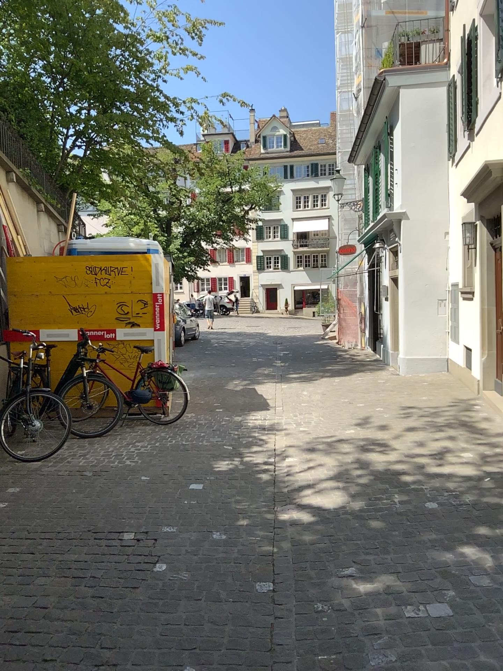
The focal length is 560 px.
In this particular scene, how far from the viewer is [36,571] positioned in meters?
3.19

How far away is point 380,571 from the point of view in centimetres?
308

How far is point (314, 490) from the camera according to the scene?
4414 mm

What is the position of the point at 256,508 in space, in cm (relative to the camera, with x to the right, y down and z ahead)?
(3, 128, 412)

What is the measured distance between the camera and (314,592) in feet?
9.63

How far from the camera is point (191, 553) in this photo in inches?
135

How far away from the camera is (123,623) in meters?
2.69

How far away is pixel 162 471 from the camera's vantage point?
4.92 m

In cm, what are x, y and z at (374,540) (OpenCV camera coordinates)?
(76, 128, 347)

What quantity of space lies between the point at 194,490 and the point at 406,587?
6.66ft

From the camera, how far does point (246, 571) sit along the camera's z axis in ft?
10.5

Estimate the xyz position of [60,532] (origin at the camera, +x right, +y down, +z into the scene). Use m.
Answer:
(-1.27, 1.31, 3.71)

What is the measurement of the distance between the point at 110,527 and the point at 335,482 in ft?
5.91

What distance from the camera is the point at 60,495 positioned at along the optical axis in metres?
4.36
